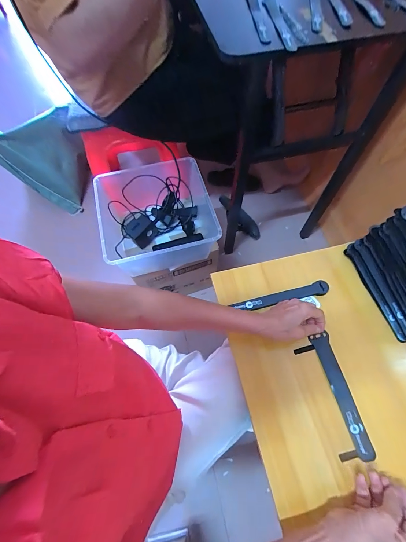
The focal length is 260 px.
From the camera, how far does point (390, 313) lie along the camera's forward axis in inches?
18.75

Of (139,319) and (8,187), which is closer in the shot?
(139,319)

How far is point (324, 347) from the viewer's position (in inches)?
18.36

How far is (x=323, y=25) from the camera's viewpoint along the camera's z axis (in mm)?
496

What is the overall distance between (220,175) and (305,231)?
468mm

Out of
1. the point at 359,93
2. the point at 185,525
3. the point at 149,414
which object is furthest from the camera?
the point at 185,525

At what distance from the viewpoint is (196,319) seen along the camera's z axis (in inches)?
16.06

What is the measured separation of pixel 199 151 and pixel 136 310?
68.9cm

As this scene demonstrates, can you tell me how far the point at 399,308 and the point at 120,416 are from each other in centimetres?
48.9

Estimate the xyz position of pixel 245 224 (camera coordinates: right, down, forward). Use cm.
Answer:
(19.0, -20.7, 116.5)

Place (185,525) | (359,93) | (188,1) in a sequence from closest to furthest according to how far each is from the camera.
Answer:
(188,1) → (359,93) → (185,525)

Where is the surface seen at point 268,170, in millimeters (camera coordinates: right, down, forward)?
(296, -456, 1180)

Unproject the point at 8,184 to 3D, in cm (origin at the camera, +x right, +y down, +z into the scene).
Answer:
(-88.2, -39.2, 117.4)

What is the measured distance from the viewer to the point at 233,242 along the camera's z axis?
116.5 cm

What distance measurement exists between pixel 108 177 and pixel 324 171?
0.89m

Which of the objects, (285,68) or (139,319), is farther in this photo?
(285,68)

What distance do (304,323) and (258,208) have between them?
0.86 metres

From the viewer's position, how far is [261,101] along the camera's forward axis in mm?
625

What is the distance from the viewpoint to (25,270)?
0.776 ft

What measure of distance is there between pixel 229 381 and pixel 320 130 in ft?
2.26

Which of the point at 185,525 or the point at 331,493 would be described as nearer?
the point at 331,493

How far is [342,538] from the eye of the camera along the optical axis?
0.30 meters

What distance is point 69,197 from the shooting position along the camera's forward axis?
124.5 cm
